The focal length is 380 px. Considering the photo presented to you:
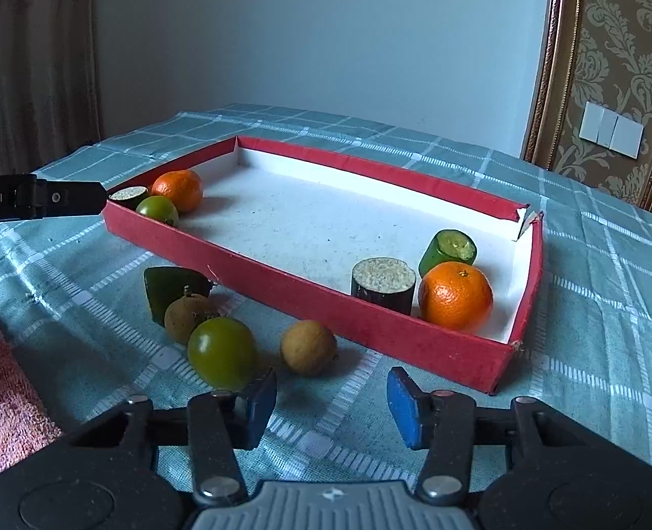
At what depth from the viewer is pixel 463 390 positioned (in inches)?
6.89

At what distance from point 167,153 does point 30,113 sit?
0.76 meters

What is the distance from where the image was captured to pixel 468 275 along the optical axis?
0.649 feet

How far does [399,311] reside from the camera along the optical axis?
0.19 meters

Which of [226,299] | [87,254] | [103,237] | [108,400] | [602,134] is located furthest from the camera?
[602,134]

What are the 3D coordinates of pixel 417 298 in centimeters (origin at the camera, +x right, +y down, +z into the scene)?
(5.6, 2.0, 22.6)

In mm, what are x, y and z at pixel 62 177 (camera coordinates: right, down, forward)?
(-347, -121, 401)

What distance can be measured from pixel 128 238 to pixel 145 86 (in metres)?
0.93

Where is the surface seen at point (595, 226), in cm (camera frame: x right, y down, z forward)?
(32.7, -5.2, 37.4)

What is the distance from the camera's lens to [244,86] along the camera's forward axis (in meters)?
0.90

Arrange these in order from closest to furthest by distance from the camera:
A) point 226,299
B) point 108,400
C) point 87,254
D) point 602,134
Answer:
point 108,400
point 226,299
point 87,254
point 602,134

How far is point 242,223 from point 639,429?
1.038 ft

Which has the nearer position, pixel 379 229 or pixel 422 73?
pixel 379 229

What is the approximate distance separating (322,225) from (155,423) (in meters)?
0.24

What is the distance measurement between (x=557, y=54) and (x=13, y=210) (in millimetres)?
892

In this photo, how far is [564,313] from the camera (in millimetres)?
231

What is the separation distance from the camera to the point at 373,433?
6.05 inches

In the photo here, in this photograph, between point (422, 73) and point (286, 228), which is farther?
point (422, 73)

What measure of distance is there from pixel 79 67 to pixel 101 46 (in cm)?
9.1

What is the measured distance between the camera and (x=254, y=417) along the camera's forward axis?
9.2 cm

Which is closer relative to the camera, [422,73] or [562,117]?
[562,117]

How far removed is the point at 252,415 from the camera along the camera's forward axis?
0.298 feet

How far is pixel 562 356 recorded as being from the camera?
0.20 m
